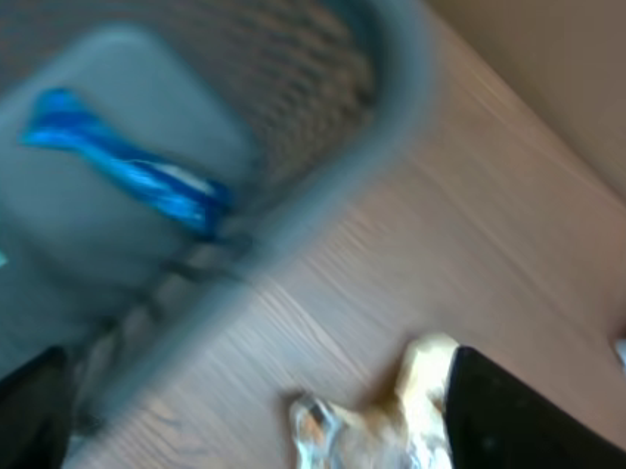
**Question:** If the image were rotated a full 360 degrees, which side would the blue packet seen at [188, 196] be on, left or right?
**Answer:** left

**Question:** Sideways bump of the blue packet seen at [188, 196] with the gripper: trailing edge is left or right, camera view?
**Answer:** right

